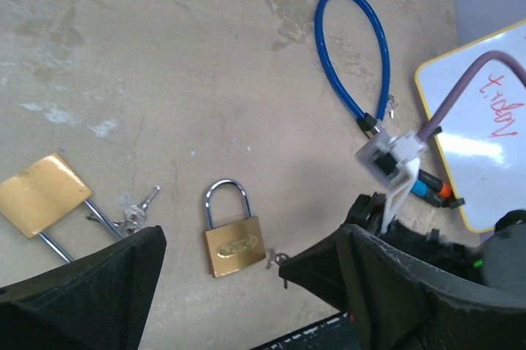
In camera terms, the target is the whiteboard at (508,160): what left/right, up/down and forward/back move should the steel shackle at (226,181) make to get there? Roughly is fine.
=> right by 0.49 meters, up by 0.04 meters and forward by 0.23 meters
In the picture, is the whiteboard at (508,160) further left or further right than the padlock at (234,242)?
=> right
To get the whiteboard at (508,160) over to the padlock at (234,242), would it have to move closer to the camera or farther from the camera?
=> closer
Using the padlock at (234,242) as the origin, is the steel shackle at (226,181) up or down along the image's vertical axis?
=> up
